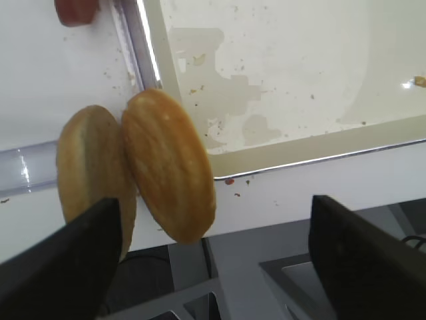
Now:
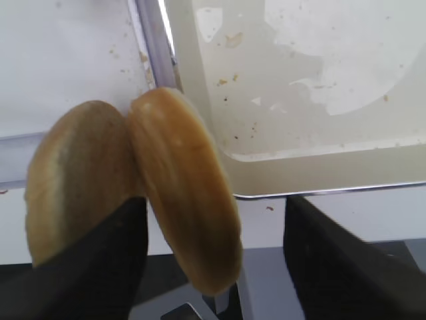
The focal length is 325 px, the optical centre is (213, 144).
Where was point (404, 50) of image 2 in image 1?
[319, 61]
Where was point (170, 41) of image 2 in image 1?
[153, 61]
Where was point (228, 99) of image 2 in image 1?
[198, 104]
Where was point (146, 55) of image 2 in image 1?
[133, 74]
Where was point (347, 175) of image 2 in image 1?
[292, 155]
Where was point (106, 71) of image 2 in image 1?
[101, 88]
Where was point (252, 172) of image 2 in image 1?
[221, 161]
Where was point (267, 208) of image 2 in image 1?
[235, 194]
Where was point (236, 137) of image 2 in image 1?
[206, 135]
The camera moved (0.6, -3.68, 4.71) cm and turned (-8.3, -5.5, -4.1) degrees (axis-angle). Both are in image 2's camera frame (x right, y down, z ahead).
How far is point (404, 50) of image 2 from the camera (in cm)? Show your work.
In image 1: (319, 61)
Lens distortion: small
Corrected for the turn = (319, 61) rotated by (8.3, 5.5, 4.1) degrees = (369, 14)
Disparity in y = 14 − 50 = -36 px
Pixels from centre = 14 − 144 = -130 px
Depth = (focal length × move down − pixels from centre × move ahead) ÷ disparity = (325 × (-3.68) − (-130) × 4.71) ÷ (-36) = (-1196 − (-612.3)) ÷ (-36) = -583.7 ÷ (-36) = 16.2 cm
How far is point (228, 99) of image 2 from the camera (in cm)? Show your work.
In image 1: (198, 104)
Lens distortion: small
Corrected for the turn = (198, 104) rotated by (8.3, 5.5, 4.1) degrees = (234, 55)
Disparity in y = 55 − 99 = -44 px
Pixels from centre = 55 − 144 = -89 px
Depth = (focal length × move down − pixels from centre × move ahead) ÷ disparity = (325 × (-3.68) − (-89) × 4.71) ÷ (-44) = (-1196 − (-419.19)) ÷ (-44) = -776.81 ÷ (-44) = 17.7 cm
